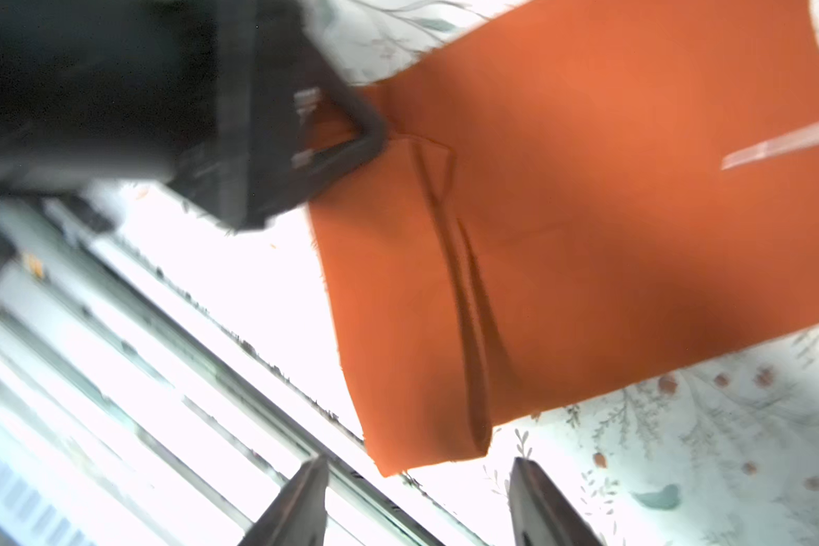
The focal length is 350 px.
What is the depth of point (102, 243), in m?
0.225
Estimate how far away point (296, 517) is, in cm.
7.0
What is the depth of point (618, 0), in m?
0.225
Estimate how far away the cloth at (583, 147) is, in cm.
20.7
